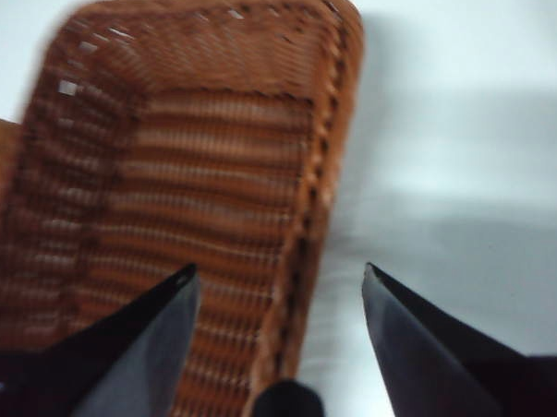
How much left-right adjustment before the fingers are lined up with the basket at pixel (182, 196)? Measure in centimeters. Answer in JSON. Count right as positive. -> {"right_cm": -6.2}
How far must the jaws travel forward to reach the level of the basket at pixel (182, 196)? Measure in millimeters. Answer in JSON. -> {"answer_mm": 136}
